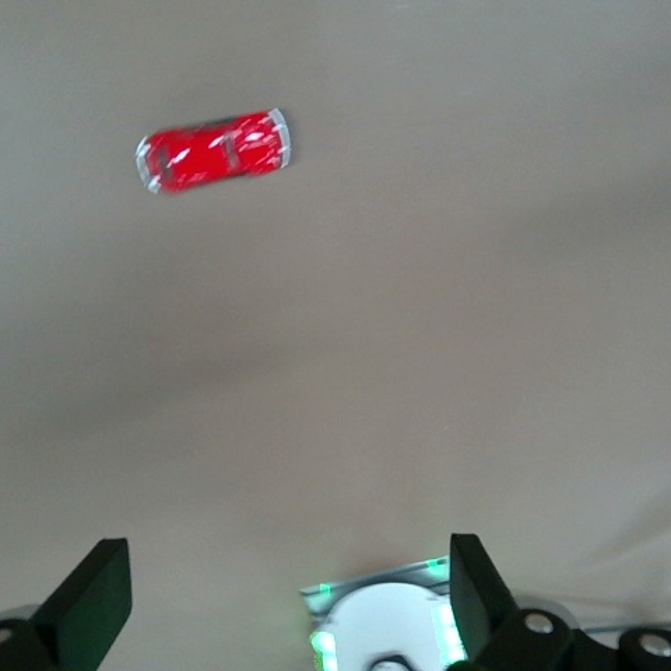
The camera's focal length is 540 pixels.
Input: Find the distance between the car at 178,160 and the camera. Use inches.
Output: About 16.4 inches from the camera.
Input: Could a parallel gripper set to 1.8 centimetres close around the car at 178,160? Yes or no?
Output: no
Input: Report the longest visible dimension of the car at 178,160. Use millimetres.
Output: Somewhere around 125 millimetres.
